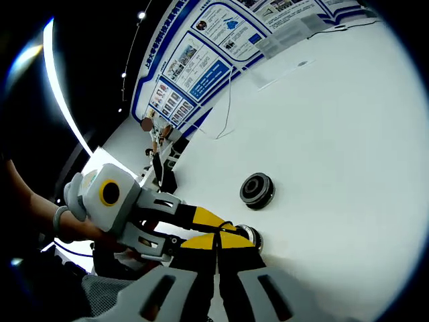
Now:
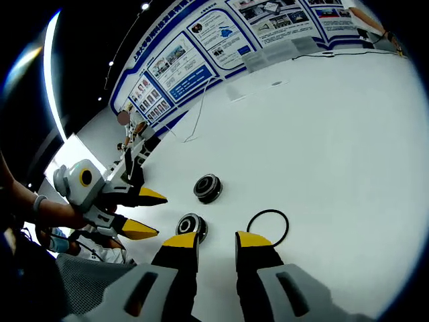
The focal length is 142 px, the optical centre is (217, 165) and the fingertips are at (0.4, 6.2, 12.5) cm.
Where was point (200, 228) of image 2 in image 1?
[255, 243]
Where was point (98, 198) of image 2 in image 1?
[132, 212]
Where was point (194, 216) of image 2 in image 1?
[245, 228]
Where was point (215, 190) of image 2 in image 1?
[268, 193]
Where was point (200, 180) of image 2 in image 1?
[247, 182]
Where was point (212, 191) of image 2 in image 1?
[264, 195]
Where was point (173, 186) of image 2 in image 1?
[213, 190]
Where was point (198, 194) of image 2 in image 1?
[247, 199]
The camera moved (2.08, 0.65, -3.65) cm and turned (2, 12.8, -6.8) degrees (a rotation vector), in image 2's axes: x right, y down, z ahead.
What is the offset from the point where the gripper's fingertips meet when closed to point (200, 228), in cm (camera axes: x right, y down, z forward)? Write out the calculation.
In image 1: (255, 243)
Lens distortion: too large to triangulate
Depth by eye ≈ 15.7 cm
Right of the camera ≈ -2.0 cm
Down from the camera ≈ 7.4 cm
Offset = (right, down, depth) - fingertips = (-2.0, 7.4, 15.7) - (0.4, 6.2, 12.5) = (-2.4, 1.2, 3.2) cm
Between the fingers? no
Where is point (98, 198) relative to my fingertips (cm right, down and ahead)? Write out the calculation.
In image 1: (132, 212)
Lens distortion: too large to triangulate
Depth by eye ≈ 17.5 cm
Right of the camera ≈ -20.3 cm
Down from the camera ≈ 5.6 cm
Offset = (right, down, depth) - fingertips = (-20.3, 5.6, 17.5) - (0.4, 6.2, 12.5) = (-20.7, -0.6, 5.0) cm
Between the fingers? no
